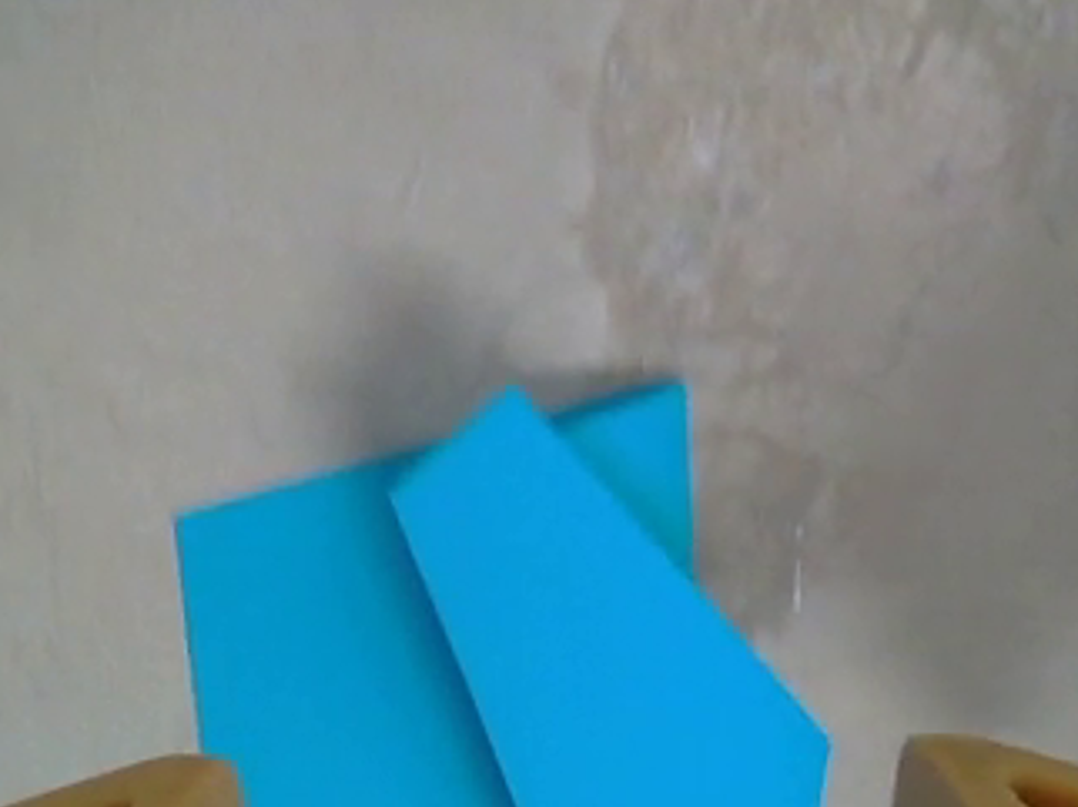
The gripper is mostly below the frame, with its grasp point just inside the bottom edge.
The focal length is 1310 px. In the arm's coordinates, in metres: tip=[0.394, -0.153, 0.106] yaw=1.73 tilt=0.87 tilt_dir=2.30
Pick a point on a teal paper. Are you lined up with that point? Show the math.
Teal paper: pixel (661, 758)
Going straight down, the gripper lands at: (39, 589)
Error right in the picture ≈ 0.089 m
Error up in the picture ≈ -0.038 m
Picture right, in the arm's axes = (cos(yaw), sin(yaw)) = (cos(1.73), sin(1.73)) = (-0.159, 0.987)
Picture up, in the arm's axes = (-sin(yaw), cos(yaw)) = (-0.987, -0.159)
Move = error right · picture right + error up · picture up = 0.089 · (-0.159, 0.987) + (-0.038) · (-0.987, -0.159) = (0.023, 0.094) m
Goal = tip + move = (0.394, -0.153) + (0.023, 0.094) = (0.417, -0.059) m
Length of the move = √(0.023² + 0.094²) = 0.097 m
Lined up (within 0.02 m)? 0.097 ≥ 0.02, so no
